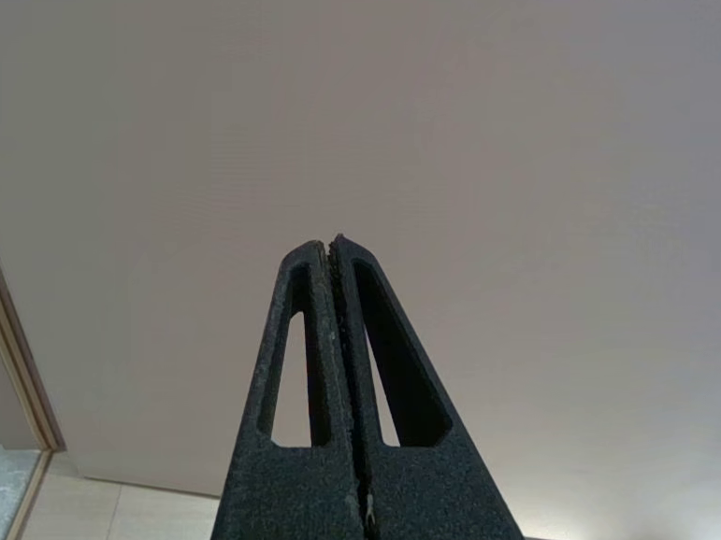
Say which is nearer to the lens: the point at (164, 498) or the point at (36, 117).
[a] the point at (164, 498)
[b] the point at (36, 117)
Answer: [b]
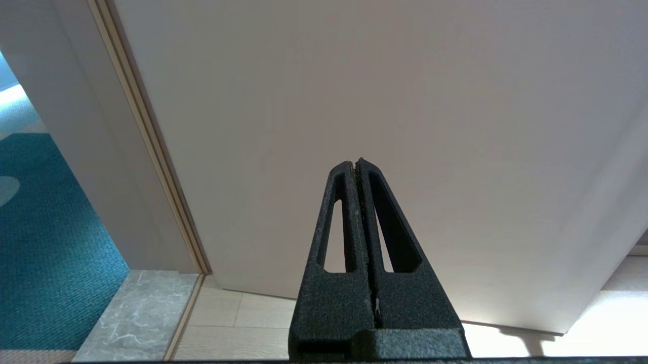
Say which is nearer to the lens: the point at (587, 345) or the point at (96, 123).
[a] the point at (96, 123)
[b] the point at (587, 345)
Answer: [a]
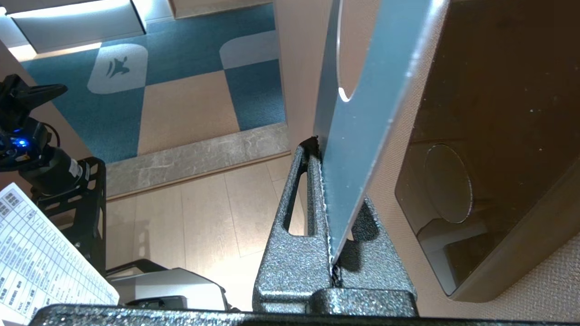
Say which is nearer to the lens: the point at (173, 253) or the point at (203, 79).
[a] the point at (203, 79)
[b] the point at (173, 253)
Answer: [b]
